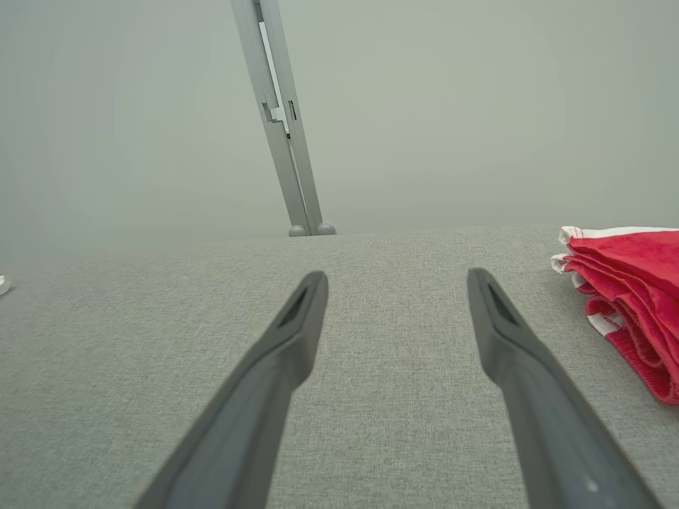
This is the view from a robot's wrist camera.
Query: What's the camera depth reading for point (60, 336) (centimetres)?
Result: 34.9 centimetres
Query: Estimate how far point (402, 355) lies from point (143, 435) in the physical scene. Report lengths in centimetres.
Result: 17.8 centimetres
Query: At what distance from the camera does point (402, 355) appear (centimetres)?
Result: 25.3 centimetres
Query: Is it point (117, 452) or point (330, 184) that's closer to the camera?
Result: point (117, 452)
